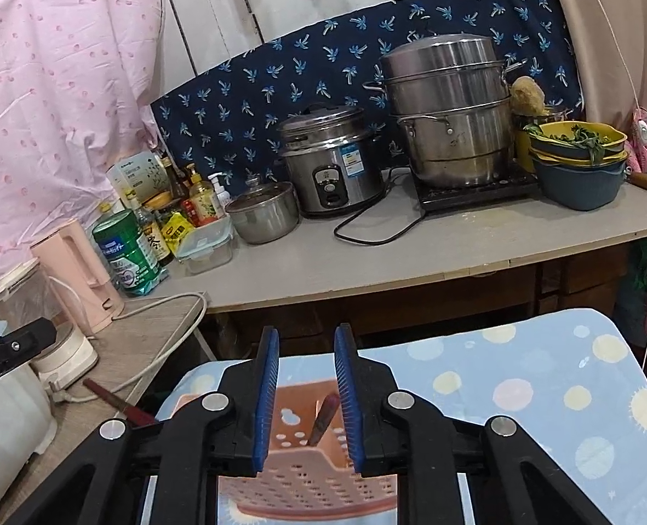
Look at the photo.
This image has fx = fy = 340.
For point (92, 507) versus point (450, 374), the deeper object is point (450, 374).
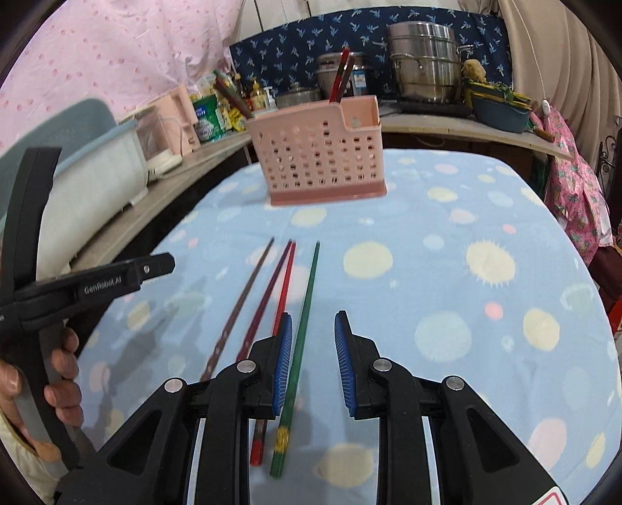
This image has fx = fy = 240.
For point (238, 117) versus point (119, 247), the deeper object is point (238, 117).
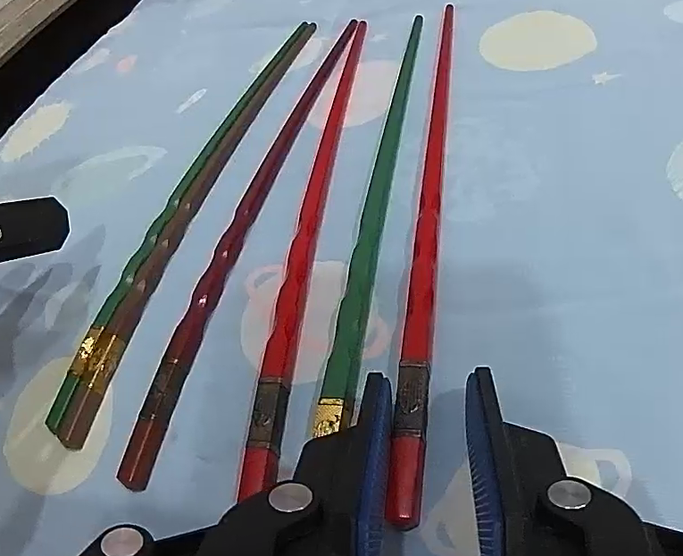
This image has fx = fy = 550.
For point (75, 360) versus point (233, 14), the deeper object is point (233, 14).
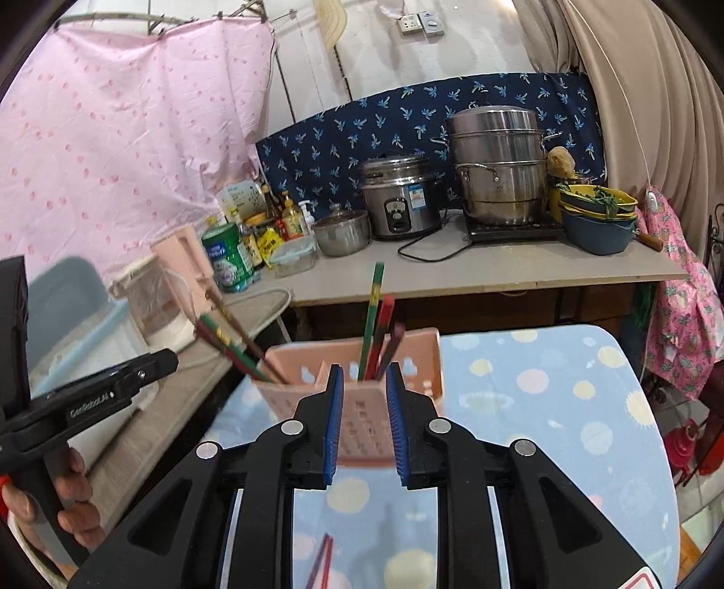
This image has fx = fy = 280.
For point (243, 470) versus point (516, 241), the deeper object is point (516, 241).
